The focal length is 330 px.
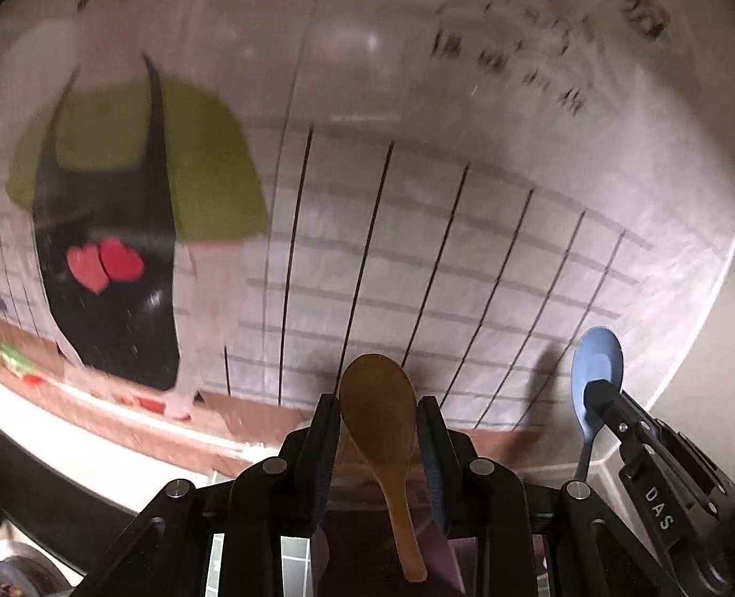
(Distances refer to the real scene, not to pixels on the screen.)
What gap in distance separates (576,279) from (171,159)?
0.263m

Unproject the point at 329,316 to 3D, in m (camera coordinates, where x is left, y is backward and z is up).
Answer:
(0.023, -0.199, -0.011)

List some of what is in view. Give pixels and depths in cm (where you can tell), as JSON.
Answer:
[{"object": "cartoon apron sticker", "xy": [110, 215], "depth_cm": 16.1}, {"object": "gas burner", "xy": [9, 591]}, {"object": "brown wooden spoon", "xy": [378, 422], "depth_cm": 13.0}, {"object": "blue spoon", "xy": [596, 369], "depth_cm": 15.9}, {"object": "purple utensil holder", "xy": [354, 581], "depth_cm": 14.0}]

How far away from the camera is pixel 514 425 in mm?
253

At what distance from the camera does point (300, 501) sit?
6.6 centimetres

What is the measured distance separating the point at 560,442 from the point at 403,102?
1.096ft

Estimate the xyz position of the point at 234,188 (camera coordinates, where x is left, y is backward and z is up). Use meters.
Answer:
(0.072, -0.160, 0.061)

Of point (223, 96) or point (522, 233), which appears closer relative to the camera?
point (223, 96)

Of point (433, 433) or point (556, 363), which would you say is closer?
point (433, 433)

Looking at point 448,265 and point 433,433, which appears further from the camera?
point 448,265

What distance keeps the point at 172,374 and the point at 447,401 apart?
0.219 meters

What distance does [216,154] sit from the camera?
0.494 ft

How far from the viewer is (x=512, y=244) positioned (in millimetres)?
177

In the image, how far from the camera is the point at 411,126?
0.483ft

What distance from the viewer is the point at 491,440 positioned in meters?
0.259

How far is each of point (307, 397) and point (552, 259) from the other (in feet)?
0.643

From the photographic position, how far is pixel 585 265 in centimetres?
18.2

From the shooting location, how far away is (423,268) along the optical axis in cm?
18.4
